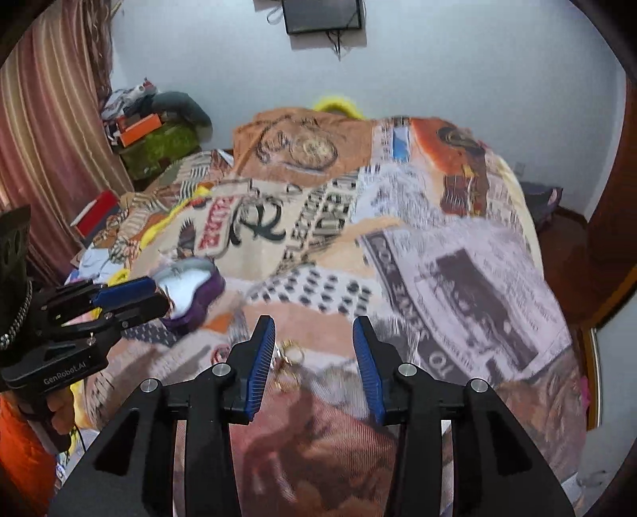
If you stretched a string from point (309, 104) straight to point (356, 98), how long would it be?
27.8 centimeters.
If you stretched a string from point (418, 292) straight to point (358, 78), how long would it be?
132.7 centimeters.
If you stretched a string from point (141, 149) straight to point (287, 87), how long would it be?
100.4 centimeters.
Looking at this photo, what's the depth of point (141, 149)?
119.6 centimeters.
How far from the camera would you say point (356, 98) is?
114.6 centimeters.
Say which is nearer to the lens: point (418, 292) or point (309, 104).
Point (418, 292).
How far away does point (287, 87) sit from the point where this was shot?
118.0 centimeters.
